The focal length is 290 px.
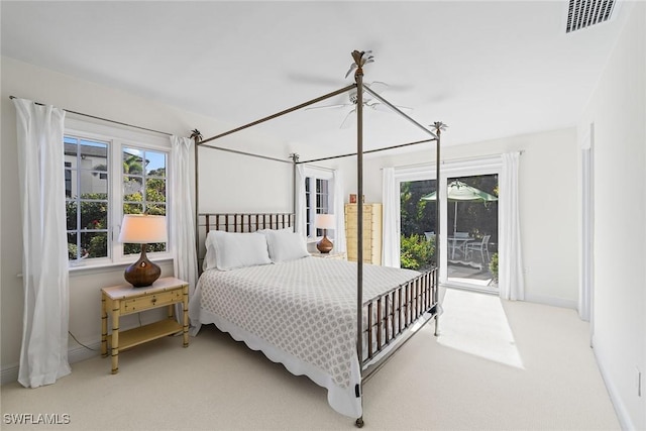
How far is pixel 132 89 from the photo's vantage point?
2.81 meters

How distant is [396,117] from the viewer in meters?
3.51

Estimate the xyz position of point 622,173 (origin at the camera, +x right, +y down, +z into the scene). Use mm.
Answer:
(1995, -283, 1902)

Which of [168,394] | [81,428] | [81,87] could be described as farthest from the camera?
[81,87]

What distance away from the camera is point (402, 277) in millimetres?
2844

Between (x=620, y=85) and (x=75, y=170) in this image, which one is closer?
(x=620, y=85)

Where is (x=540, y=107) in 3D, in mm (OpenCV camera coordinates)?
(2458, -1220, 3225)

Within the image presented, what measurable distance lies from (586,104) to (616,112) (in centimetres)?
140

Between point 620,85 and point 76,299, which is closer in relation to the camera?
point 620,85

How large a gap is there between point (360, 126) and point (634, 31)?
64.4 inches

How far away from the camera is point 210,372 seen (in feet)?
8.01

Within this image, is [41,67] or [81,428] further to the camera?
[41,67]

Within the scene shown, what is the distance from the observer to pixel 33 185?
7.54 feet

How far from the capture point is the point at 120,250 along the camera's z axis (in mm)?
2900

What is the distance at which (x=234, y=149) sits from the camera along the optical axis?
3.90 m

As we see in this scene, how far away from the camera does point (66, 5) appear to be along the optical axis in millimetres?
1687

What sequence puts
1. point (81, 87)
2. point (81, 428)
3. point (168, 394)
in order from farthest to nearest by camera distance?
point (81, 87), point (168, 394), point (81, 428)

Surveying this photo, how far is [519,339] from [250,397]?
276 cm

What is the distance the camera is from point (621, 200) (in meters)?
1.92

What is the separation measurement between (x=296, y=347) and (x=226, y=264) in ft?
4.65

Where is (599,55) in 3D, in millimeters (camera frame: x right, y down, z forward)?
(2088, -1214, 2158)

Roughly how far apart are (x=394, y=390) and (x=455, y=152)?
406 cm

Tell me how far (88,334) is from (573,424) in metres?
3.91
